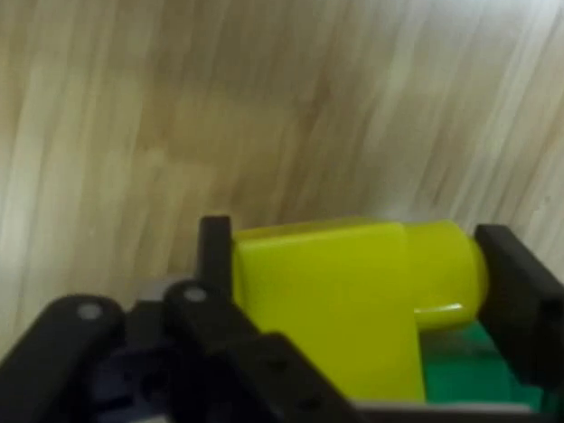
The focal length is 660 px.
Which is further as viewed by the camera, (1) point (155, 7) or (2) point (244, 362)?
(1) point (155, 7)

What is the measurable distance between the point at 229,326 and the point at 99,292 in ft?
0.273

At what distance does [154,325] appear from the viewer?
4.76 inches

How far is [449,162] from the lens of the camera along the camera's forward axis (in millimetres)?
196

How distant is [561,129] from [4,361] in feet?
0.550

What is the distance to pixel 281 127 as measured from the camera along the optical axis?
0.176 meters

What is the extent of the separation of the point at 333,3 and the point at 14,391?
0.386 feet

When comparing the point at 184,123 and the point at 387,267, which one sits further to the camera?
the point at 184,123

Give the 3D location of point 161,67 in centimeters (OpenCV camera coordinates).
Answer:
(-3.0, -3.6, 16.0)

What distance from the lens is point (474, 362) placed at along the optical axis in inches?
5.93

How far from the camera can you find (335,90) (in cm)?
17.6

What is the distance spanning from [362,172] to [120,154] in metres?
0.068

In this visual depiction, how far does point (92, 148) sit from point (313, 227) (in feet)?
0.193

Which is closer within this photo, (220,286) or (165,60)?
(220,286)

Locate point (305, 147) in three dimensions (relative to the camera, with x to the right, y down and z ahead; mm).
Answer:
(6, -17, 181)

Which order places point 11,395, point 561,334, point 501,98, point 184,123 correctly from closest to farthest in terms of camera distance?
point 11,395, point 561,334, point 184,123, point 501,98

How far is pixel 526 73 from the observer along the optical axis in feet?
0.622

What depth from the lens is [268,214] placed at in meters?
0.187

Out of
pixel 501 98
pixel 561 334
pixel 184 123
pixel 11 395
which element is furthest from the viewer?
pixel 501 98

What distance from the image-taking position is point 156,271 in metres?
0.185

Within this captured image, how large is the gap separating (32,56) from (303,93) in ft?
0.224

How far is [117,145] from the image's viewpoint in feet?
0.543

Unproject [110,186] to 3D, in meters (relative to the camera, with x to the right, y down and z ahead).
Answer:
(-0.045, -0.006, 0.170)
